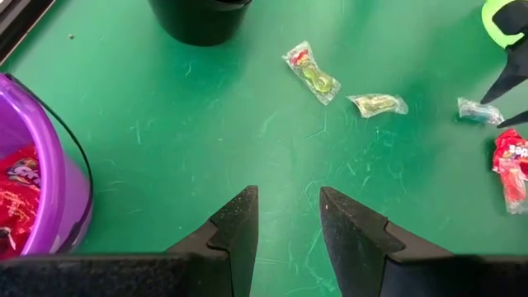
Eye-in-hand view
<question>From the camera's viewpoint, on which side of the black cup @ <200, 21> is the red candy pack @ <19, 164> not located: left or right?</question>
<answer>Right</answer>
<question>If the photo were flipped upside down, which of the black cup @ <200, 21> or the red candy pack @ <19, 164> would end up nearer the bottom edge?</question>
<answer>The black cup</answer>
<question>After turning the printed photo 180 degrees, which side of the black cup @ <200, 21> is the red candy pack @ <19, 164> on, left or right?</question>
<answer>Right</answer>
